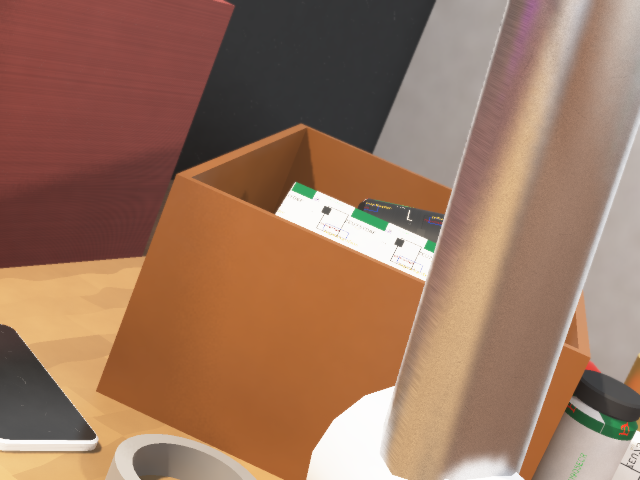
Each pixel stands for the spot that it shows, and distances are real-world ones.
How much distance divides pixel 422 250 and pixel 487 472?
0.39 metres

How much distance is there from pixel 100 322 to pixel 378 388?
0.897ft

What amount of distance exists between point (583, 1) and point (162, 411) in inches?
18.53

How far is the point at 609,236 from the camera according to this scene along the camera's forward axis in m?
4.04

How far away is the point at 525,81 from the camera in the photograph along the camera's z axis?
46.9 centimetres

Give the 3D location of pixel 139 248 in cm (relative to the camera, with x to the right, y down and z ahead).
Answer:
(-22.7, 1.1, 144.1)

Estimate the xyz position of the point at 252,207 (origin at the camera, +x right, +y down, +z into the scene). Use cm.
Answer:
(-4.5, -2.2, 77.1)

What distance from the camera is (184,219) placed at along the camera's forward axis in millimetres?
781

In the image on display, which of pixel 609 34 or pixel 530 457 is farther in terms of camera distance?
pixel 530 457

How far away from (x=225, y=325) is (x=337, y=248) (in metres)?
0.10

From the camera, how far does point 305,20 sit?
4513 millimetres

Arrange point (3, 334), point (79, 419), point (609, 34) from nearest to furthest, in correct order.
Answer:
point (609, 34) → point (79, 419) → point (3, 334)

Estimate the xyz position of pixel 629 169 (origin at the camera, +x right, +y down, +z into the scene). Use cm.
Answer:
(108.2, -24.6, 401.2)

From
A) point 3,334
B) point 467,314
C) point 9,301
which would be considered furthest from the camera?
point 9,301

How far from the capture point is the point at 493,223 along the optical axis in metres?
0.49

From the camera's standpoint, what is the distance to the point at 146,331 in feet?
2.63

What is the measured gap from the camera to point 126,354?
2.651 feet

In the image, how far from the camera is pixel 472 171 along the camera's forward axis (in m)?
0.49

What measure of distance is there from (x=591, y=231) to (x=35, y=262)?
2.965 feet

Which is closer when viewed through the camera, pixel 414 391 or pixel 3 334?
pixel 414 391

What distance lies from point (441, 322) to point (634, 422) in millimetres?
416

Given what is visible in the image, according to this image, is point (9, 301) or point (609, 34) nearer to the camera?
point (609, 34)

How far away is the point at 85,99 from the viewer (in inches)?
48.31
